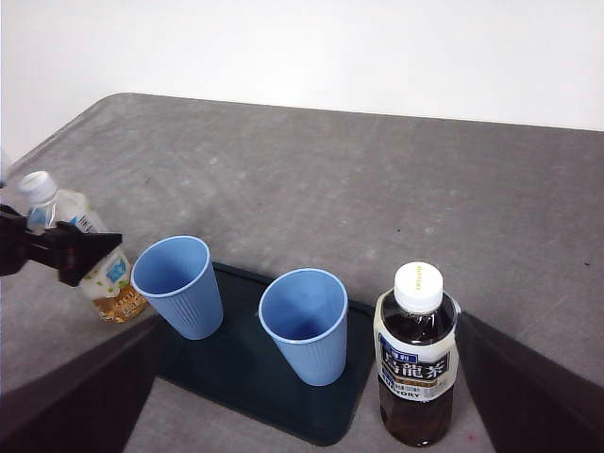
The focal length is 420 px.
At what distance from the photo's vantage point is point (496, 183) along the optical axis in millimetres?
624

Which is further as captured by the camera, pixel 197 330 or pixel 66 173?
pixel 66 173

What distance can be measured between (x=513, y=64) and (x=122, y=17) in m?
0.752

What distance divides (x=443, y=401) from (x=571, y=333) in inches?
8.01

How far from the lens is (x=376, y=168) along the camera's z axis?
0.690m

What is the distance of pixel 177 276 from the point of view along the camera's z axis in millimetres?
500

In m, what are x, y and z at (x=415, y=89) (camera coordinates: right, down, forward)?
(0.186, -0.238, 0.747)

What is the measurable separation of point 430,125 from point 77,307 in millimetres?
621

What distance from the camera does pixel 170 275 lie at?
493 millimetres

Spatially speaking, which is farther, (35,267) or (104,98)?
(104,98)

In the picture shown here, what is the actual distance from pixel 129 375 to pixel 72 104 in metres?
1.205

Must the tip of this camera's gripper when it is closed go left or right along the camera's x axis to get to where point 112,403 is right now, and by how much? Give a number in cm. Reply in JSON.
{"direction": "left", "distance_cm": 4.5}

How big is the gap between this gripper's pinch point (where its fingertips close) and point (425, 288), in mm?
165

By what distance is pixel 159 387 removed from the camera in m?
0.471

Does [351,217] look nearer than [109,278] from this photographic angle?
No

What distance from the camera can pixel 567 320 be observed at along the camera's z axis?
461 mm

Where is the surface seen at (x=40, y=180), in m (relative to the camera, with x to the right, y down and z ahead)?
(-0.264, -0.044, 0.419)

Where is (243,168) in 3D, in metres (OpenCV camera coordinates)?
(-0.116, -0.099, 0.740)

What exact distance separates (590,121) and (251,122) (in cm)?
58.5

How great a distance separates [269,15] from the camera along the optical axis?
0.758 meters

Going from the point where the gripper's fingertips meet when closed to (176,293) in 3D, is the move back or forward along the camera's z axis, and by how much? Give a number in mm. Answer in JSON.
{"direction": "forward", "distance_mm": 301}

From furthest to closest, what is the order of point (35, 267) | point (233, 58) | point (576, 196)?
point (233, 58) → point (35, 267) → point (576, 196)

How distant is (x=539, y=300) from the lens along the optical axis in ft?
1.582

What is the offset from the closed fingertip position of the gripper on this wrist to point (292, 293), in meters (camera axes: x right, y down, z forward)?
(-0.019, 0.040, 0.309)

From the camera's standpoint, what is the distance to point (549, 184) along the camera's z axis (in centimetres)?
60.7

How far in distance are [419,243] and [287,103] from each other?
0.454 meters

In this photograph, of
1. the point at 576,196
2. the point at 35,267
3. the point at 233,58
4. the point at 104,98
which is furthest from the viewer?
the point at 104,98
